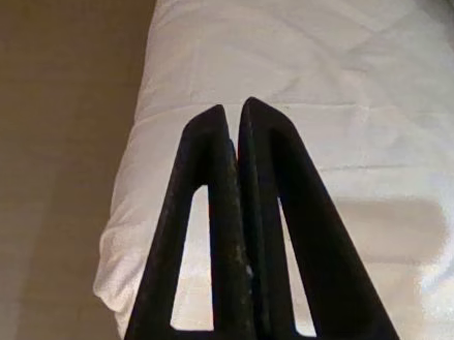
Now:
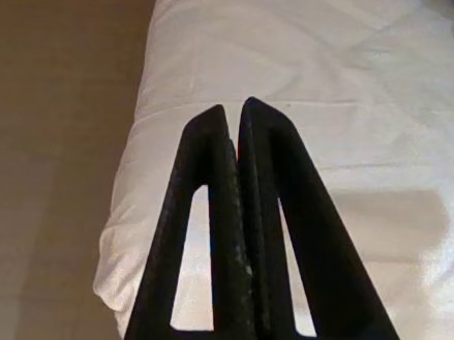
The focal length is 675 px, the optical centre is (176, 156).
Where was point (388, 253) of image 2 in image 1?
[386, 254]
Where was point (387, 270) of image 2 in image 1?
[385, 271]
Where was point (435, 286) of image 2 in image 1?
[434, 287]
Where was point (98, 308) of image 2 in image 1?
[98, 309]
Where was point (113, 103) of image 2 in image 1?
[113, 107]
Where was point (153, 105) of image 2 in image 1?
[153, 107]
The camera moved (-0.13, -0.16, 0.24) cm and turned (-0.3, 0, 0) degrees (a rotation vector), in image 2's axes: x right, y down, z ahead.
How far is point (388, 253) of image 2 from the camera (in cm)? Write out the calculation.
Same point in image 1: (386, 254)
Lens distortion: small
Without the rotation = (386, 254) rotated by (0.3, 0, 0) degrees = (386, 250)
Shift in y = 250 - 253 = -3 px, too small to triangulate
Depth ≈ 50.4 cm
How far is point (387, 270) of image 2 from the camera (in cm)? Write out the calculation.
Same point in image 1: (385, 271)
Lens distortion: small
Without the rotation = (385, 271) rotated by (0.3, 0, 0) degrees = (385, 267)
Shift in y = 267 - 270 = -3 px, too small to triangulate
Depth ≈ 50.1 cm
